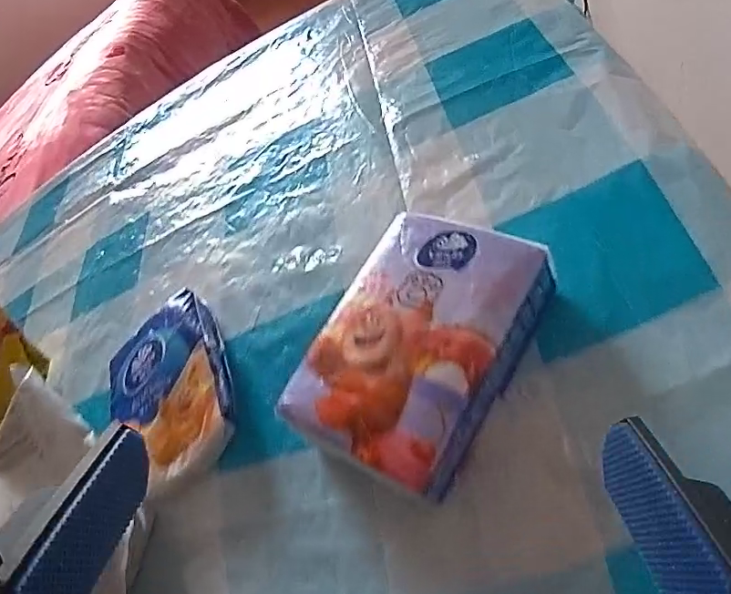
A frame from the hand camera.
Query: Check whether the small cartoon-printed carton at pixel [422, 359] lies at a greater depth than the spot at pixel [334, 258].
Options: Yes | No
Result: No
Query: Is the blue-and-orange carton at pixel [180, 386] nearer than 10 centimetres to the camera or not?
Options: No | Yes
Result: No
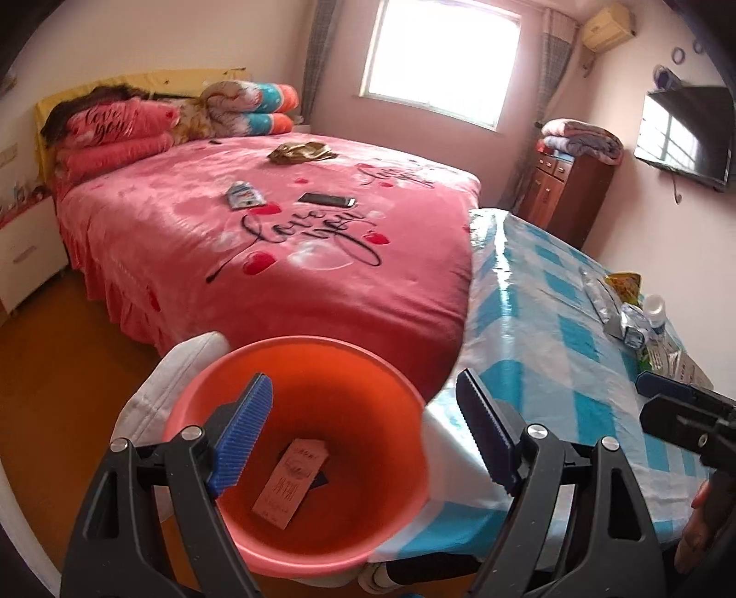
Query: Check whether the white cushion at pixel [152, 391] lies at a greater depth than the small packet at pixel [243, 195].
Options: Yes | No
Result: No
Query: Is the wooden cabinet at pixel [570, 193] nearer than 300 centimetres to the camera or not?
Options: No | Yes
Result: Yes
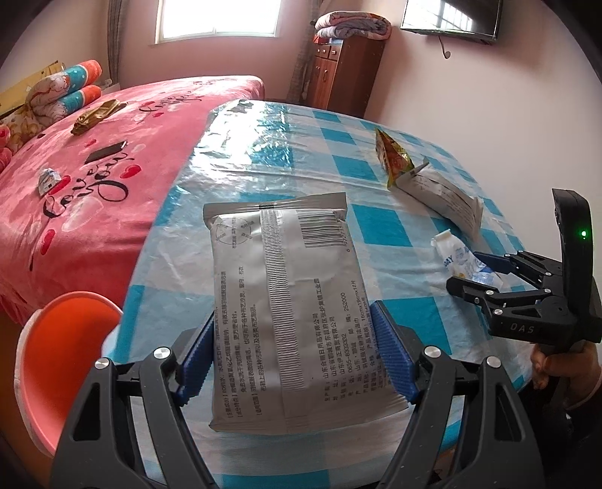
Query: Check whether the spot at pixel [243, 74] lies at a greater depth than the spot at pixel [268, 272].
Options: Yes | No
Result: Yes
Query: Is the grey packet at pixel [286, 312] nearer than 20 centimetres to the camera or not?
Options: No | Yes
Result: Yes
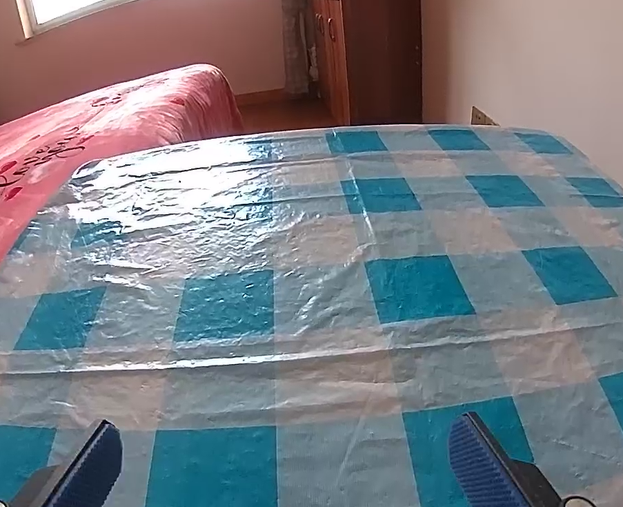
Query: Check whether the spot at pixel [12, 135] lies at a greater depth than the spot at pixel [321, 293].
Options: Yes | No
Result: Yes
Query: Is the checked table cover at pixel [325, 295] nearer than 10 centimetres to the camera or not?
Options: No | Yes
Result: No
